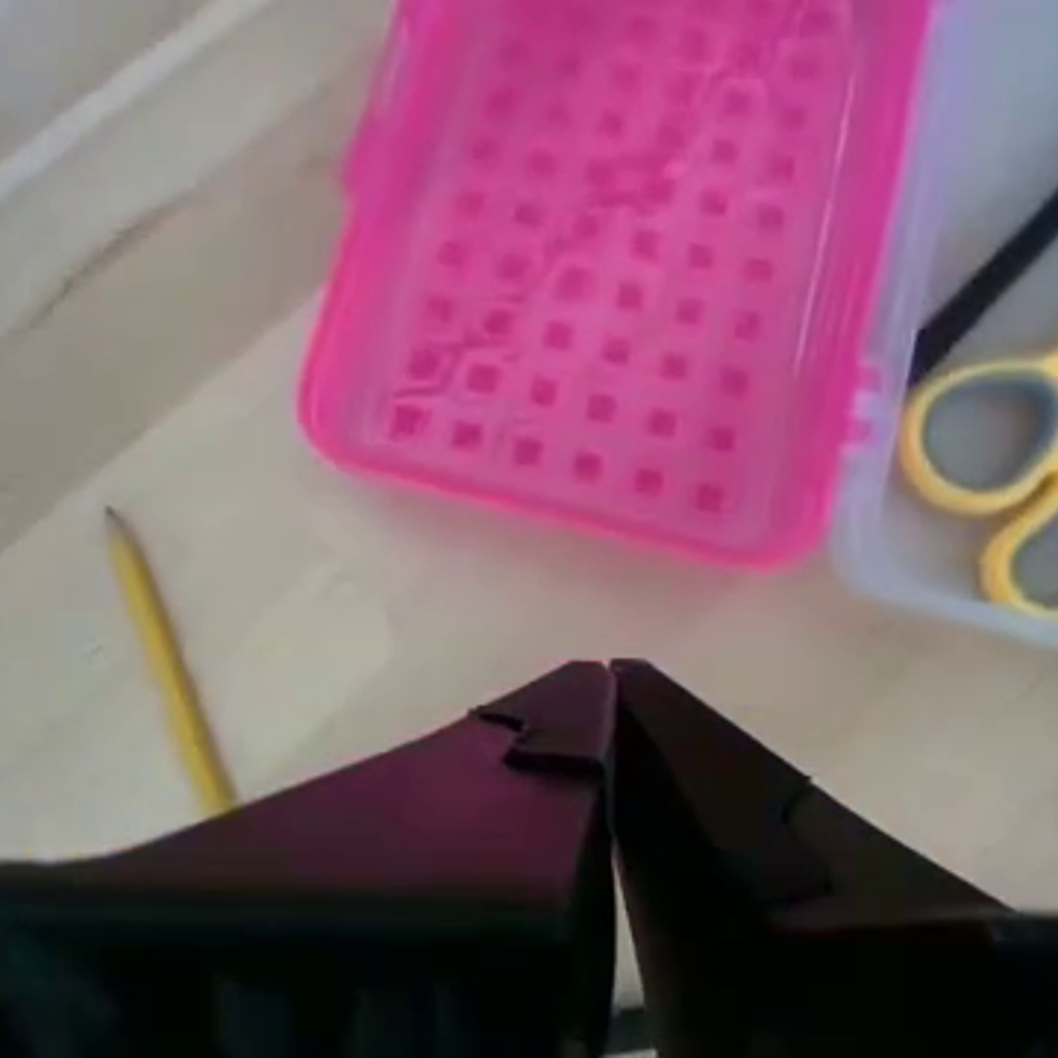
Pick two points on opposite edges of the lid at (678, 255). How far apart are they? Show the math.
True size ≈ 13.7 cm
Endpoints: (343, 193), (878, 292)
Size in the image = √((878 - 343)² + (292 - 193)²) = 544 px
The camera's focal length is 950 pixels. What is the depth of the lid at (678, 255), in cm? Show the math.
Depth = focal length × true size / size in the image = 950 × 13.7 / 544 = 23.9 cm
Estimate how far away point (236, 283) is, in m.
0.263
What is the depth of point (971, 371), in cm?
24.8
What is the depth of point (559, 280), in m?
0.260
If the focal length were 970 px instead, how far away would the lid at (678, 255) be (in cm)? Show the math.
Depth = focal length × true size / size in the image = 970 × 13.7 / 544 = 24.4 cm
